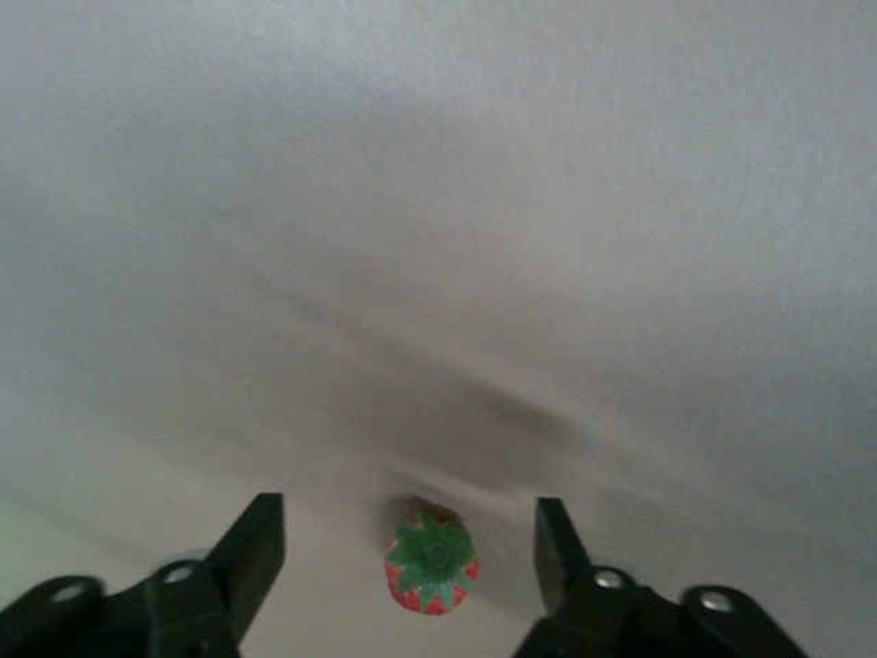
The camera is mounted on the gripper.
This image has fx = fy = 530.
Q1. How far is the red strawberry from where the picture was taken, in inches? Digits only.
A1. 6.7

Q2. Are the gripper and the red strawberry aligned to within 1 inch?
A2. Yes

